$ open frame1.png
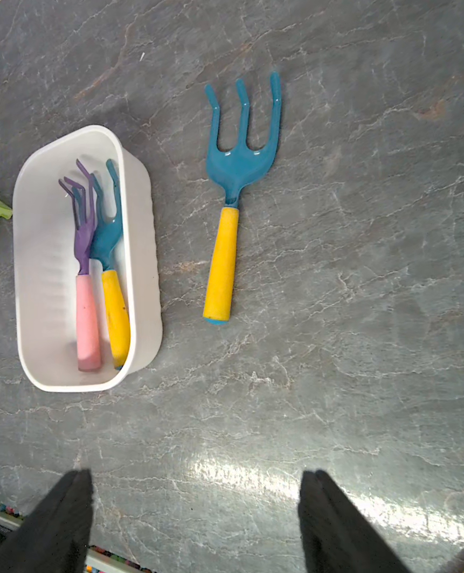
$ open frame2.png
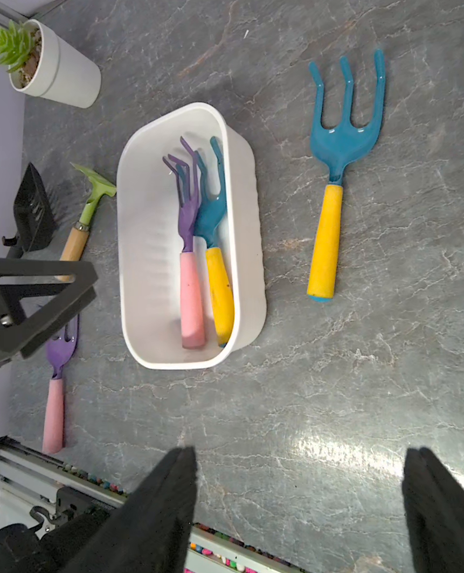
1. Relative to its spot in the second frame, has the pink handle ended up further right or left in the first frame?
left
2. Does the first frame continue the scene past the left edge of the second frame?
no
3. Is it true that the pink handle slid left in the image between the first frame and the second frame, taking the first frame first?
no
